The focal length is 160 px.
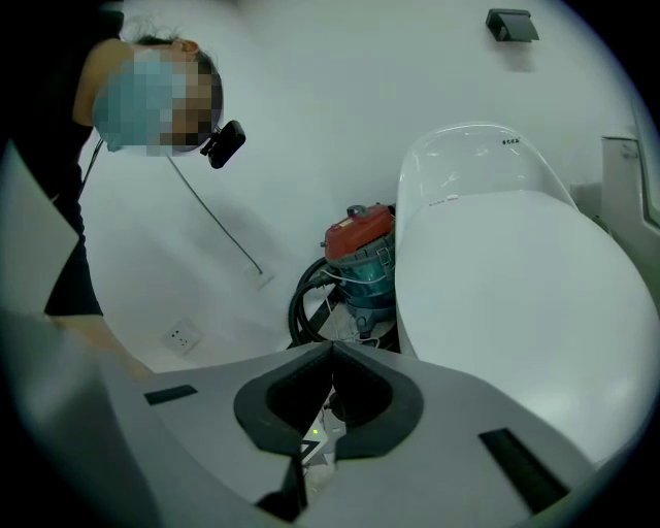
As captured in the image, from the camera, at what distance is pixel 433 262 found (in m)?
0.19

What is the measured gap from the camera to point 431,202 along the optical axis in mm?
305

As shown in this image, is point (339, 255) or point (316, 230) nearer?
point (339, 255)

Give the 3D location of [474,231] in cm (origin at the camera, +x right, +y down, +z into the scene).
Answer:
(21.8, -4.8, 18.5)

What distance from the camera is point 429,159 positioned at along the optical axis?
30.9cm

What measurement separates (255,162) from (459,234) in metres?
0.72

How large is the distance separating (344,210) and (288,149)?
461 millimetres

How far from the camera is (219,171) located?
17.10 inches

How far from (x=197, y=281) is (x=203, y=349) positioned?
0.690 ft

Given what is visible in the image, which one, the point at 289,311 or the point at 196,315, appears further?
the point at 289,311

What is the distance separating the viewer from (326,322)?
74.3 cm

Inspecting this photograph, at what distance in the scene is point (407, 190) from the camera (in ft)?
1.09

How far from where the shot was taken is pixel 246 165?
51.5cm

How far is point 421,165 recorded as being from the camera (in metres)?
0.32

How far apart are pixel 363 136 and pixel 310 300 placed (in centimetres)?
81.5

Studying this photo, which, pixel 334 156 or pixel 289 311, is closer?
pixel 289 311

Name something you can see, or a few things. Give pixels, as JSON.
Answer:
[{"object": "wall socket", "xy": [183, 337]}]

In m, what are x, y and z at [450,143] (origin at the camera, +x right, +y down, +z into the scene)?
(0.291, -0.292, 0.270)
